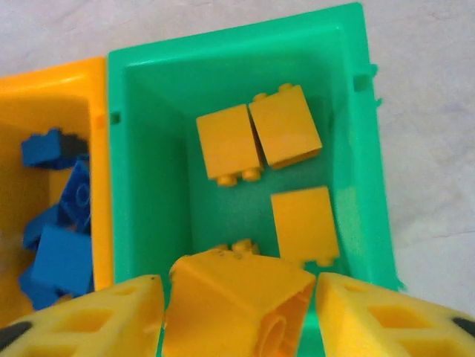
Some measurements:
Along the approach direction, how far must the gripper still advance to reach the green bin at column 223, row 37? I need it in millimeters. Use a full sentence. Ignoring sideways offset, the green bin at column 223, row 37 is ahead of the fingertips along the tool axis by 78 mm.
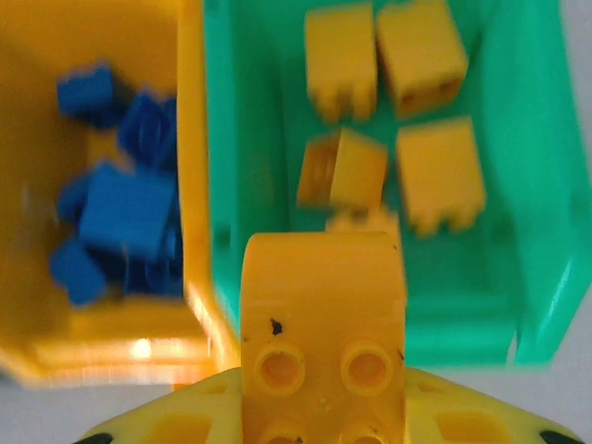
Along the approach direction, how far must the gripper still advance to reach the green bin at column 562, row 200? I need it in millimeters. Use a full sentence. Ignoring sideways offset, the green bin at column 562, row 200 is ahead of the fingertips along the tool axis by 44 mm.
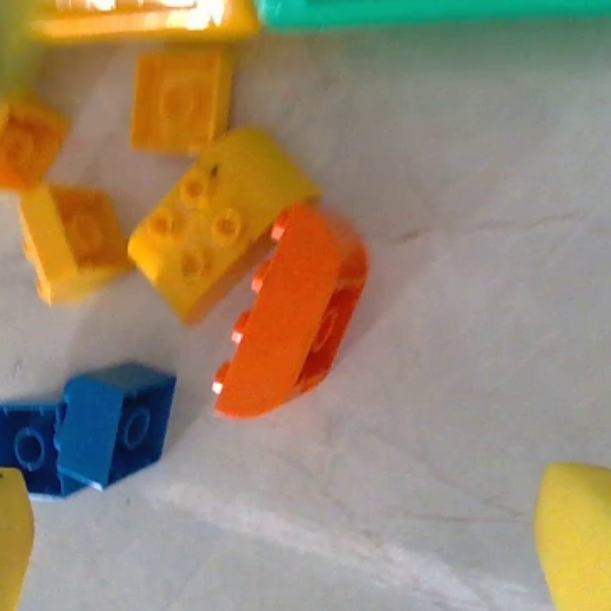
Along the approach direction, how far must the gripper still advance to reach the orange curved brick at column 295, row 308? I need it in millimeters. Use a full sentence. Ignoring sideways offset, the orange curved brick at column 295, row 308 is ahead of the fingertips along the tool axis by 83 mm.
